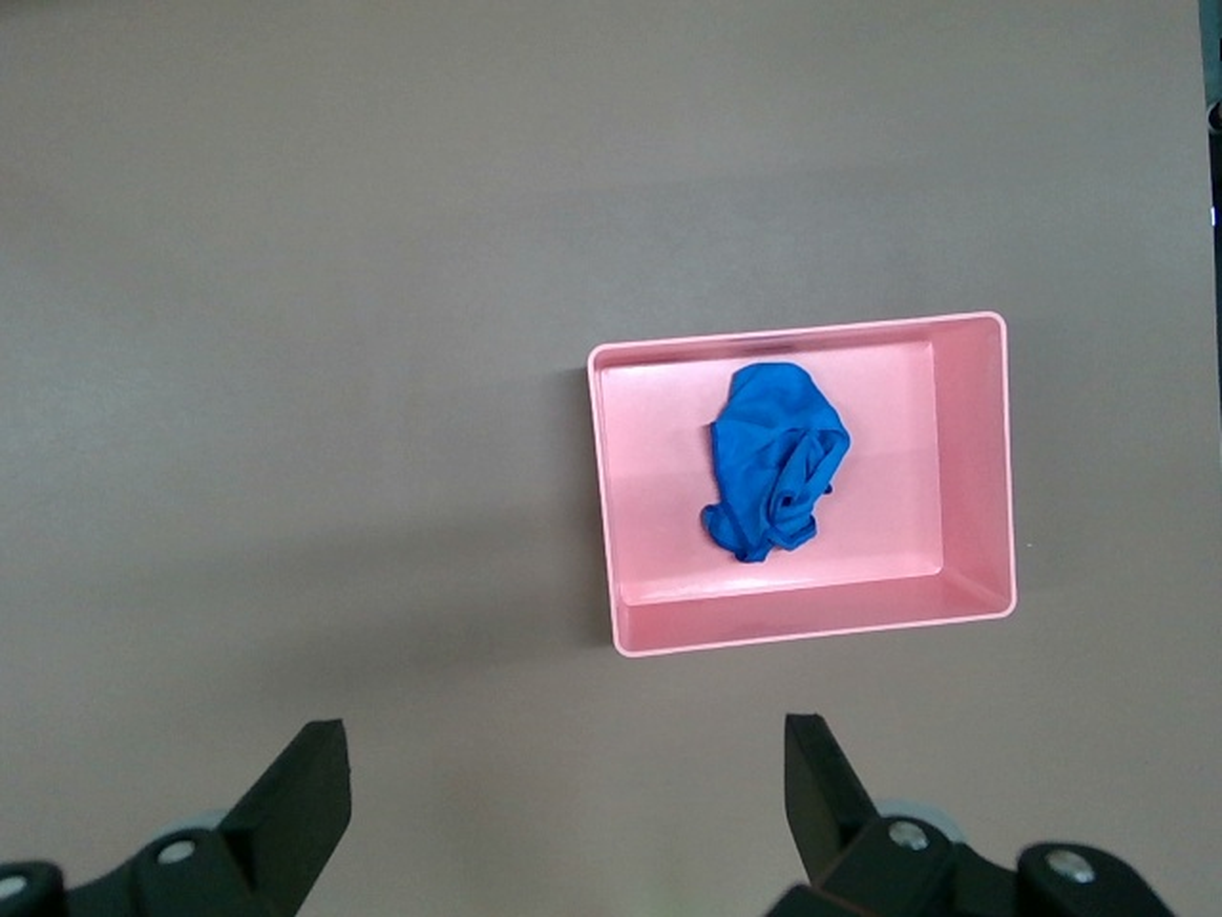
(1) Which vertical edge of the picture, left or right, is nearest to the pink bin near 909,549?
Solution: right
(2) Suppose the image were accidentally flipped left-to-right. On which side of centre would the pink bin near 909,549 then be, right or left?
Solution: left
